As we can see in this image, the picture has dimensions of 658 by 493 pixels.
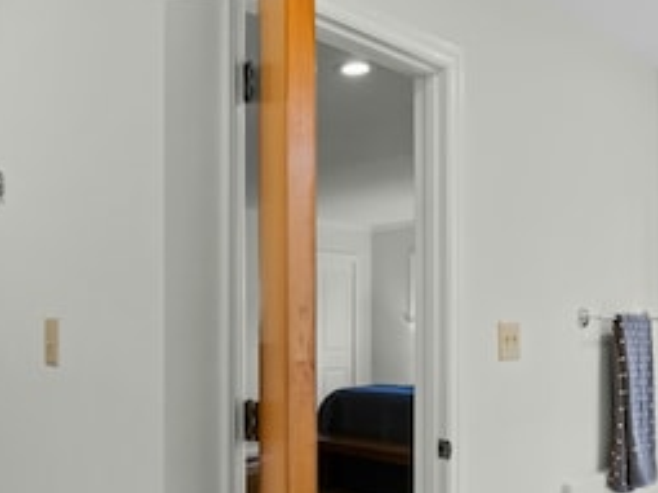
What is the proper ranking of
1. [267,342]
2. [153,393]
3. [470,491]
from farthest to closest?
1. [470,491]
2. [153,393]
3. [267,342]

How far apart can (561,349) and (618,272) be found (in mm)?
562

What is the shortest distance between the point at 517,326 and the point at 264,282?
139 cm

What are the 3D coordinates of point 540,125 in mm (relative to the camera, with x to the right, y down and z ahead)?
(707, -392, 2525)

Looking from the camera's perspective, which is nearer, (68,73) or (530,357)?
(68,73)

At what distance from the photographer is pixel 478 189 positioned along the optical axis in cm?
223

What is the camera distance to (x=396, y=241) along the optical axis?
7.85 metres

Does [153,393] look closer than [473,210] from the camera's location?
Yes

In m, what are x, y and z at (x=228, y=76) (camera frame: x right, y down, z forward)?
(-0.22, -0.34, 1.50)

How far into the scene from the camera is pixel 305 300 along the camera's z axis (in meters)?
0.87

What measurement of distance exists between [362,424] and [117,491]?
13.0ft

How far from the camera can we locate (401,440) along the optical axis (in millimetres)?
4952

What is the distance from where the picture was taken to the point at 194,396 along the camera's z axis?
1.39 m

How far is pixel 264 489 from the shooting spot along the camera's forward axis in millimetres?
1151

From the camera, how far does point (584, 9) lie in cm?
270

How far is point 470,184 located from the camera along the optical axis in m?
2.20

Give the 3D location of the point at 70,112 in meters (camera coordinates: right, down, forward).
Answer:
(-0.63, -0.32, 1.70)

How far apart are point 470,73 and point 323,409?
3.88 metres

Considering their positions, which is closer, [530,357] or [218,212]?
[218,212]

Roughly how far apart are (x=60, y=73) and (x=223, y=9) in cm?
52

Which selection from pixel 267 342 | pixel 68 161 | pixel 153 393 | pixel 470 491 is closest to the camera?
pixel 267 342

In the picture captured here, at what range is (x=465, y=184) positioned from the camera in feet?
7.14

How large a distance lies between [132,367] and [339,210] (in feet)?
18.6
